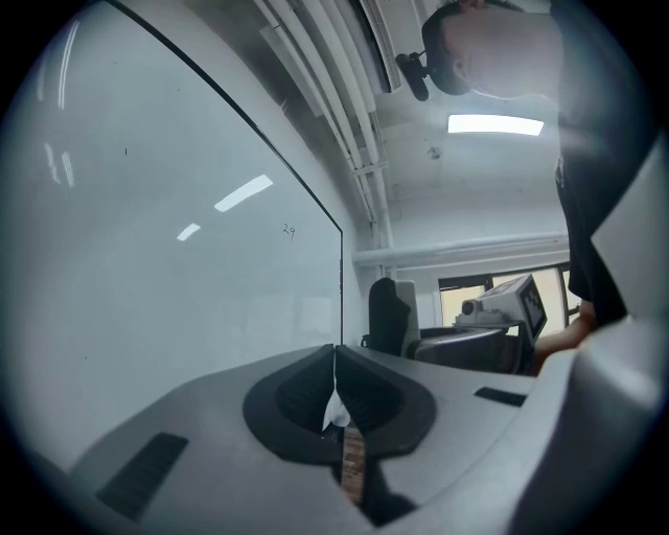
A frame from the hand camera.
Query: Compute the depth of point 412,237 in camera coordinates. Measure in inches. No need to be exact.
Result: About 89 inches
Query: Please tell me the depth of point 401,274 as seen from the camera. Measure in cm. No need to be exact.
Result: About 231 centimetres
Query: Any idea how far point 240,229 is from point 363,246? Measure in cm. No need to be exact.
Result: About 235 centimetres
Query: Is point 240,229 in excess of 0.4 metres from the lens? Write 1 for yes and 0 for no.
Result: 0
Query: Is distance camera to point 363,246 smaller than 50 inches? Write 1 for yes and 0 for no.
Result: 0
